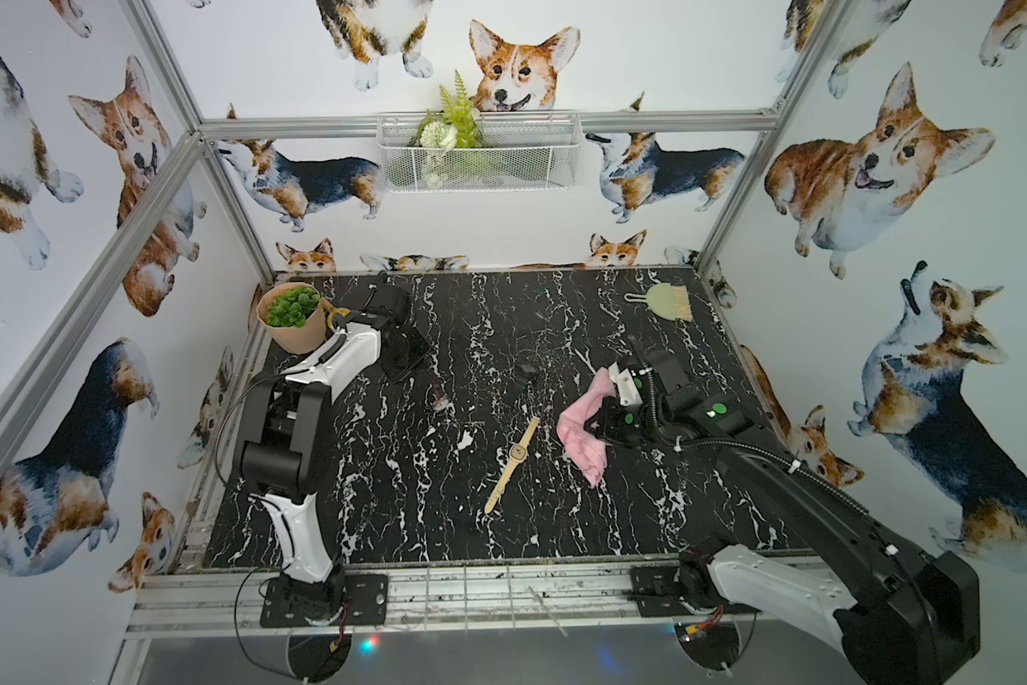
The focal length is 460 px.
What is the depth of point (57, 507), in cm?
60.8
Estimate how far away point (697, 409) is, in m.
0.572
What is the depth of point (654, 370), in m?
0.618
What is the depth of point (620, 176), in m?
1.072
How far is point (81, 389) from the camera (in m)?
0.645
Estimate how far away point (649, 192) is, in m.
1.110
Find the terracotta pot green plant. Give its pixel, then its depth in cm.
(293, 313), 96.8 cm
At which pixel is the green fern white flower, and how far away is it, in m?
(456, 126), 0.834 m
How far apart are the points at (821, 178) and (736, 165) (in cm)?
20.2
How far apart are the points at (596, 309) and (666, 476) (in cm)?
42.7
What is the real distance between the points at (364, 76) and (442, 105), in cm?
19.2
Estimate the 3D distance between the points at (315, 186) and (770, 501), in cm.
102.5
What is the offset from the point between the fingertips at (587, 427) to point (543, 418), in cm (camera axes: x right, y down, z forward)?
-5.2, 2.3, 16.3
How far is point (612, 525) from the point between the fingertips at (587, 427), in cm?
19.5
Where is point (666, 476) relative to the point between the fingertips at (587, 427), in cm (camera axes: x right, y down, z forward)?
17.4, 11.5, 8.0
